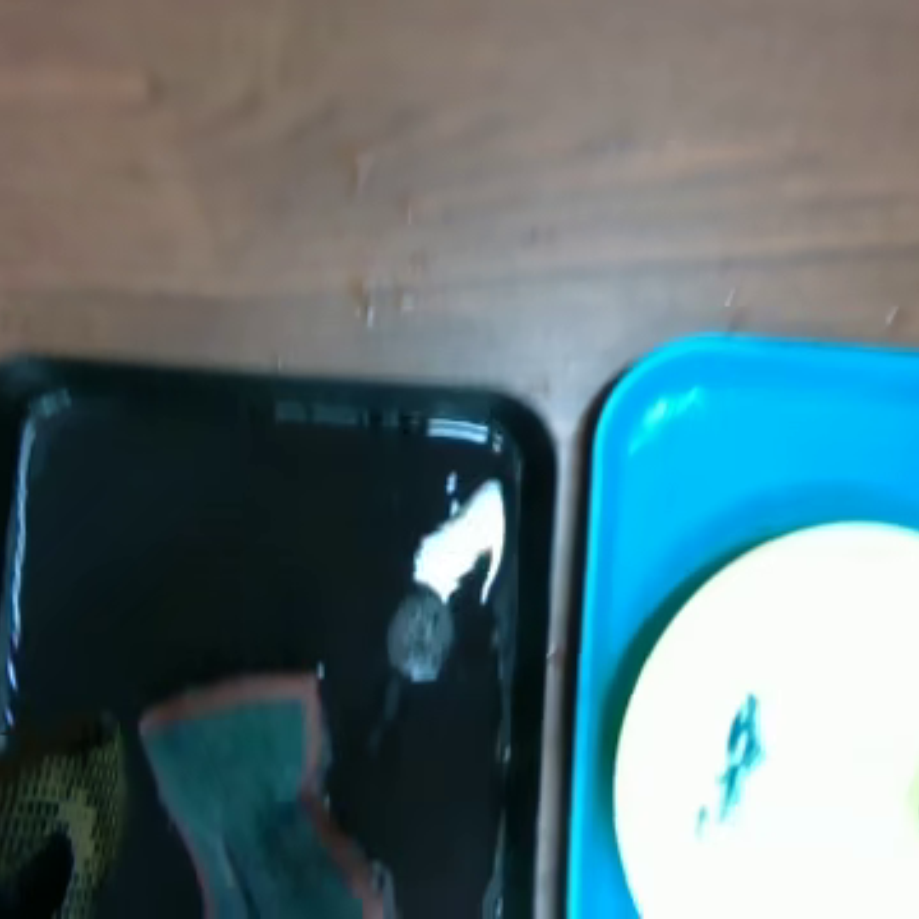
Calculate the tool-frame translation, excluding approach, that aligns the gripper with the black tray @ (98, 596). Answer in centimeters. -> Left: 14.6 cm; down: 9.3 cm
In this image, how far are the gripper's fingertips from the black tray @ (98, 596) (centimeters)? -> 23.6 cm
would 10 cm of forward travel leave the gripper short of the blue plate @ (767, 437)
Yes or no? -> Yes
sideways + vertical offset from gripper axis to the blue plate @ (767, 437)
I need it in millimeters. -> Right: 94 mm; down: 64 mm
